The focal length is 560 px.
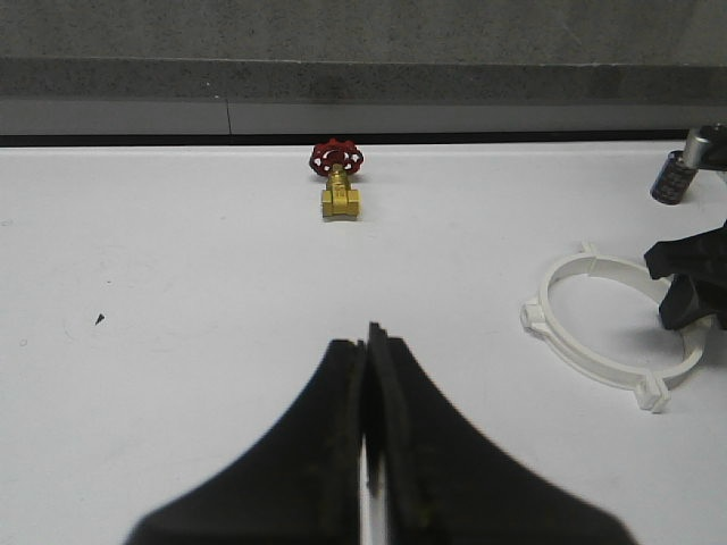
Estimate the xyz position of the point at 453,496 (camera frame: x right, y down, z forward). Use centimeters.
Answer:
(1.0, 2.8, 6.3)

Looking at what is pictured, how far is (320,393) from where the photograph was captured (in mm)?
95

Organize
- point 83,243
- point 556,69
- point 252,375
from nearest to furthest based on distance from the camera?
1. point 252,375
2. point 83,243
3. point 556,69

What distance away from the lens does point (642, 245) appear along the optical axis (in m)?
0.511

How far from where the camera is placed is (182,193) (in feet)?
1.744

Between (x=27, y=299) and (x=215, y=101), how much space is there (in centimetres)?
25.0

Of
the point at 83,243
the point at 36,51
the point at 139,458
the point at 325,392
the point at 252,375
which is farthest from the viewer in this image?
the point at 36,51

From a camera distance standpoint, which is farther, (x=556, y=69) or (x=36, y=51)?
(x=556, y=69)

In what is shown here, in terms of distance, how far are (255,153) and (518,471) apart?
54.7 cm

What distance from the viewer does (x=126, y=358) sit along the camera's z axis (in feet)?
1.299

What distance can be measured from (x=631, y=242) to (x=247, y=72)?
39.2 cm

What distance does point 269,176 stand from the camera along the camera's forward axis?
0.558 m

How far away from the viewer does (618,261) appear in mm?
472

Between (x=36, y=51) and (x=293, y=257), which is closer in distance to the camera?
(x=293, y=257)

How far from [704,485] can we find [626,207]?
277mm

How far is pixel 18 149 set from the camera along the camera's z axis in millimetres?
568

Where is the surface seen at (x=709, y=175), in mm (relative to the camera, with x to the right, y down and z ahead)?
(365, -76, 595)

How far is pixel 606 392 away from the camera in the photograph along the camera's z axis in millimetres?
396

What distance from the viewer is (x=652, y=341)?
431mm

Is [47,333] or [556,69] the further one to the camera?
[556,69]

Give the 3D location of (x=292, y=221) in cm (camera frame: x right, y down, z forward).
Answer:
(-6.6, -2.3, 51.1)

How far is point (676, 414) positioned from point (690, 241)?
0.121 meters

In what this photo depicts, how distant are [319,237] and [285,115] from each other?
0.156 m
